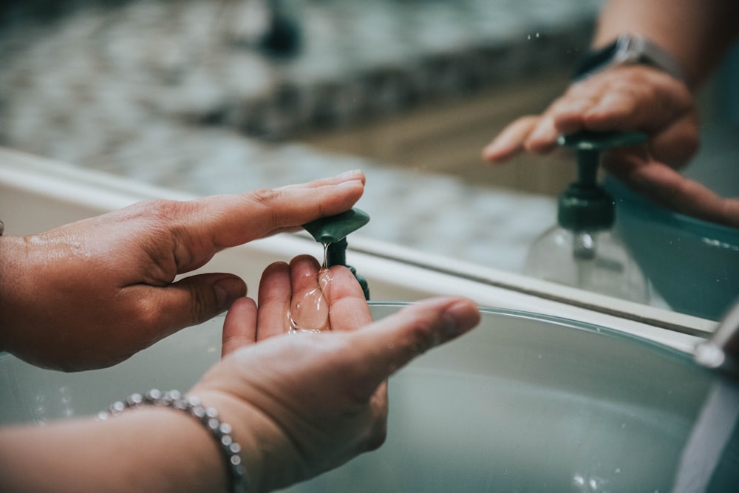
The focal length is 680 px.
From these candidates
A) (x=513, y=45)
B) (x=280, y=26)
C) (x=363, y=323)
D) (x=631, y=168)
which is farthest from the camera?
(x=280, y=26)

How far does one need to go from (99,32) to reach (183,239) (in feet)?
4.06

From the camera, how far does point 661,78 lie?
1.78 ft

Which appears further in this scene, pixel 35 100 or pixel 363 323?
pixel 35 100

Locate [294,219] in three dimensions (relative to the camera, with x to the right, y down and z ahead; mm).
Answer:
(-49, -17, 446)

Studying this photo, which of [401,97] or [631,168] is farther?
[401,97]

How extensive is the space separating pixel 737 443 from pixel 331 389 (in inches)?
8.0

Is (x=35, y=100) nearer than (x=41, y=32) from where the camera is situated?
Yes

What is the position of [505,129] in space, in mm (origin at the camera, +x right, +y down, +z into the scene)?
(134, -115, 673)

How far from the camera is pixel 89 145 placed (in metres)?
0.97

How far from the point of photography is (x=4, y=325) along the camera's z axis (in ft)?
1.45

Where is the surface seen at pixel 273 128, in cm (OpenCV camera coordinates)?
(-17, -21, 119)

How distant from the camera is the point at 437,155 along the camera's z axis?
93 centimetres

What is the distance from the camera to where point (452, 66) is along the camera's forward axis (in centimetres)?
117

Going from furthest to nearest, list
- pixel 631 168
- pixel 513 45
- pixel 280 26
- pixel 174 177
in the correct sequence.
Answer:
pixel 280 26
pixel 513 45
pixel 174 177
pixel 631 168

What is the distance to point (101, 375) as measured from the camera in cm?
46

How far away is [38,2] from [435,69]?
1.11 m

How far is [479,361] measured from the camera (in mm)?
439

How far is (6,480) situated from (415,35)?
1.17 metres

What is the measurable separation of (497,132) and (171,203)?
374 mm

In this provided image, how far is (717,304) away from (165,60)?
112 centimetres

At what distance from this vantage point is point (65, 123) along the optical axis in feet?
3.51

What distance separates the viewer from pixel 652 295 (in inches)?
20.8
